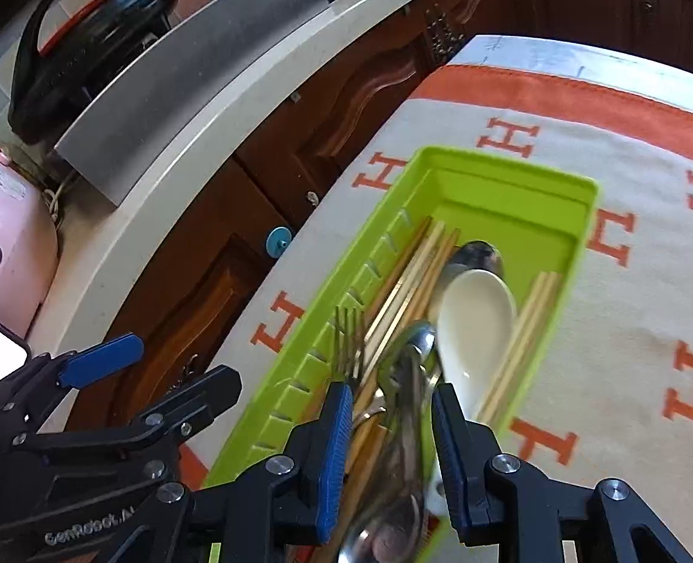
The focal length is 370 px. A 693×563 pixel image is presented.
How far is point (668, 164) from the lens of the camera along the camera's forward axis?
187 millimetres

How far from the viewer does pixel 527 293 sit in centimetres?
19.0

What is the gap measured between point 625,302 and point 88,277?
0.378m

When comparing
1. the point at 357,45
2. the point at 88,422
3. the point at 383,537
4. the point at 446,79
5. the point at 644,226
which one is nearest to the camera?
the point at 383,537

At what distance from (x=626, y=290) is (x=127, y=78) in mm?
415

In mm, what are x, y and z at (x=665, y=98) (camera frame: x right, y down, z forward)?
(298, -189, 220)

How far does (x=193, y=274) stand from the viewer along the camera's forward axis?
343 millimetres

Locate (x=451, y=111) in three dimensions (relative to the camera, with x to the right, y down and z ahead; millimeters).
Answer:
(93, -159, 306)

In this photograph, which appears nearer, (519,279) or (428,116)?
(519,279)

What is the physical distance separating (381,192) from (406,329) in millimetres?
130

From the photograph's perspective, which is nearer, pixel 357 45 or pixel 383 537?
pixel 383 537

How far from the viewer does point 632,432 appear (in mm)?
129

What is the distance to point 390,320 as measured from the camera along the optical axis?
0.709ft

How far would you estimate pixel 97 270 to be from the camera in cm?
24.5

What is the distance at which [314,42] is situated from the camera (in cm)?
32.2

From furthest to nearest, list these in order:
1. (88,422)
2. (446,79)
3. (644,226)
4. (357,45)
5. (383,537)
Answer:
(357,45) → (446,79) → (88,422) → (644,226) → (383,537)

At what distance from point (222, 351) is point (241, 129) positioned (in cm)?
19.3

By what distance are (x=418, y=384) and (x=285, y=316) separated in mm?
124

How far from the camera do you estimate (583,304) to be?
0.175 meters

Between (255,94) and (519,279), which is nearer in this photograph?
(519,279)

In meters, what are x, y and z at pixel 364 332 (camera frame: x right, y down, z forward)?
(0.011, 0.031, 0.218)

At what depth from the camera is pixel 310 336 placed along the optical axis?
19.7cm

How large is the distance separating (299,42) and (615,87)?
32.0cm
